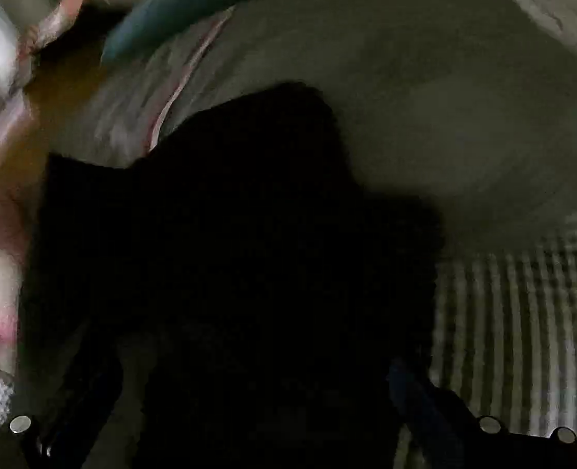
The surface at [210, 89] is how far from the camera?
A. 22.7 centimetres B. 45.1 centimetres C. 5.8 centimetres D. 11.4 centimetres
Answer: B.
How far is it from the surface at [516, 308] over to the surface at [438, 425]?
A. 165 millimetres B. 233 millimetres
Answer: A.
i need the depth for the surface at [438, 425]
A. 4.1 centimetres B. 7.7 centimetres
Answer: B.
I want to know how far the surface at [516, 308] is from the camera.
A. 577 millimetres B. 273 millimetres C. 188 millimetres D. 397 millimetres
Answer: C.
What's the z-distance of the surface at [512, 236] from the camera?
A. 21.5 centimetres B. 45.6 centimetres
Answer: A.
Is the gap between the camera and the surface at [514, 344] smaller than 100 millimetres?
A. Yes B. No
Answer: B.
